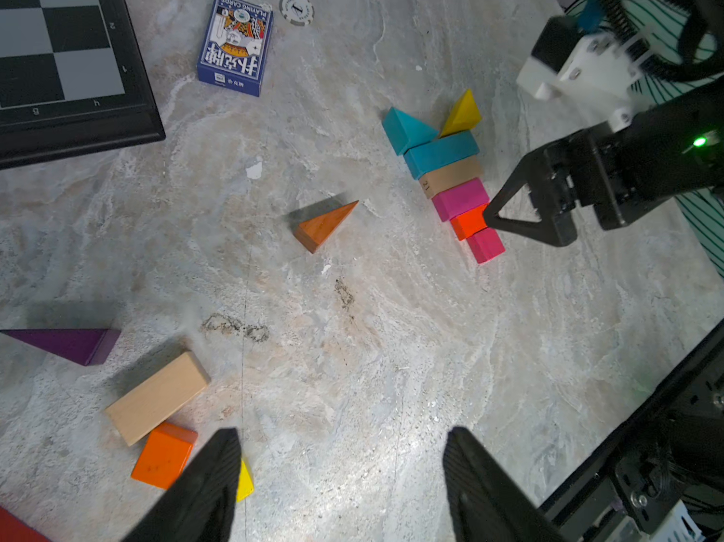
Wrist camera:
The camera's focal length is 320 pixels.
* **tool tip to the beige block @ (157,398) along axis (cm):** 9.7
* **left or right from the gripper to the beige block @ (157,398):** left
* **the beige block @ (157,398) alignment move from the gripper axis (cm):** left by 12.5, down by 9.4
